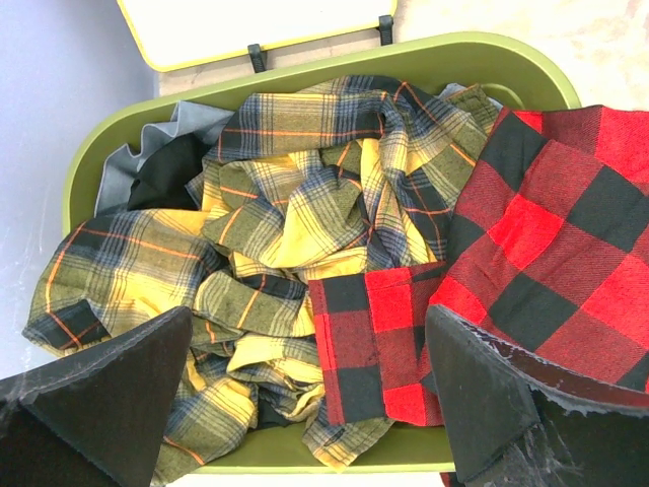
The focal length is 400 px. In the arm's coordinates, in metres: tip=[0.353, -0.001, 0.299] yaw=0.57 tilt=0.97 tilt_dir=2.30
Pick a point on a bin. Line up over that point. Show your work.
Bin: at (514, 73)
Where the gripper would land: (358, 305)
Error right in the image: about 0.109 m
Error up in the image: about 0.153 m
Image right, in the arm's axes = (cos(yaw), sin(yaw)) = (cos(0.57), sin(0.57)) = (0.842, 0.540)
Image up, in the arm's axes = (-sin(yaw), cos(yaw)) = (-0.540, 0.842)
Move = error right * image right + error up * image up = 0.109 * (0.842, 0.540) + 0.153 * (-0.540, 0.842) = (0.009, 0.188) m
Goal = tip + move = (0.353, -0.001) + (0.009, 0.188) = (0.362, 0.187) m
Length of the move = sqrt(0.009^2 + 0.188^2) = 0.188 m
Already lined up (within 0.02 m)? 0.188 >= 0.02, so no
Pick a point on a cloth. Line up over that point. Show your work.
Cloth: at (156, 188)
Where the gripper would land: (358, 305)
Error right in the image: about -0.161 m
Error up in the image: about 0.091 m
Image right, in the arm's axes = (cos(yaw), sin(yaw)) = (cos(0.57), sin(0.57)) = (0.842, 0.540)
Image up, in the arm's axes = (-sin(yaw), cos(yaw)) = (-0.540, 0.842)
Move = error right * image right + error up * image up = -0.161 * (0.842, 0.540) + 0.091 * (-0.540, 0.842) = (-0.185, -0.010) m
Goal = tip + move = (0.353, -0.001) + (-0.185, -0.010) = (0.168, -0.011) m
Length of the move = sqrt((-0.185)^2 + (-0.010)^2) = 0.185 m
Already lined up (within 0.02 m)? 0.185 >= 0.02, so no
